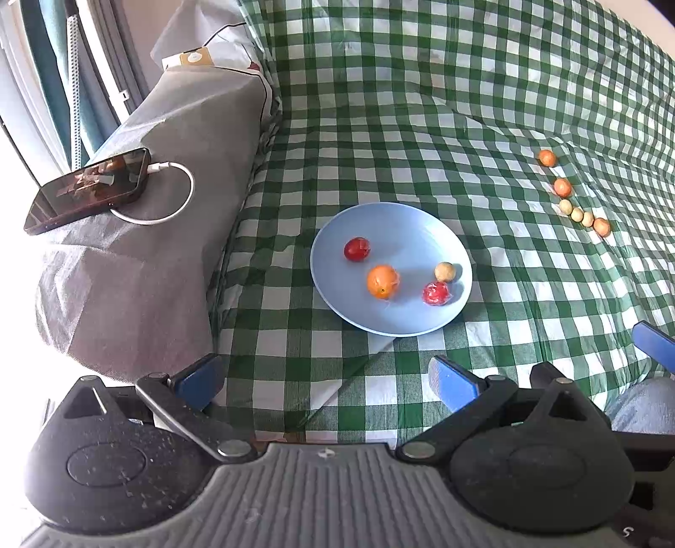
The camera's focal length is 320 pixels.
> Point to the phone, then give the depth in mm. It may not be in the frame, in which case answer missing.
(89, 190), 237 millimetres
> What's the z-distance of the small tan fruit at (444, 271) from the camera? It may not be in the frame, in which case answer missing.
361 millimetres
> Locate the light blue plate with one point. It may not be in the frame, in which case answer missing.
(405, 228)
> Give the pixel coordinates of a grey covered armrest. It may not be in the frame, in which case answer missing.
(139, 261)
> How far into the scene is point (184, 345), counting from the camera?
260 millimetres
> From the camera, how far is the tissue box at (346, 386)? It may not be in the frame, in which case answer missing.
missing
